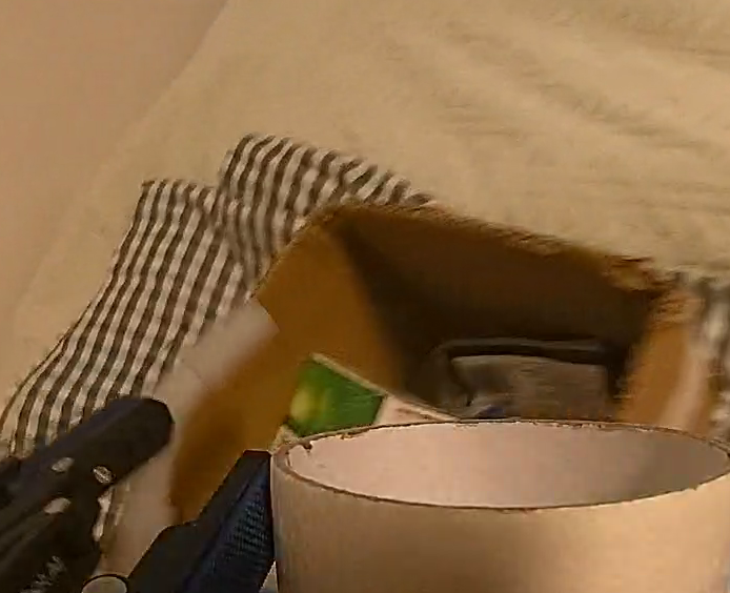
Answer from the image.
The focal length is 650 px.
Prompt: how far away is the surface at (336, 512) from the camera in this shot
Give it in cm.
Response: 8.2 centimetres

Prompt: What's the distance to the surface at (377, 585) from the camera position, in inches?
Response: 3.1 inches

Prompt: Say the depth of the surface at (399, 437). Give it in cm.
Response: 13.2 centimetres

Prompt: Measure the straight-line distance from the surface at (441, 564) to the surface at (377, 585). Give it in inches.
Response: 0.4 inches

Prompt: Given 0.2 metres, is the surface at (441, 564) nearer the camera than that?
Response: Yes

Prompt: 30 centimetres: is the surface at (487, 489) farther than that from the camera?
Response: No

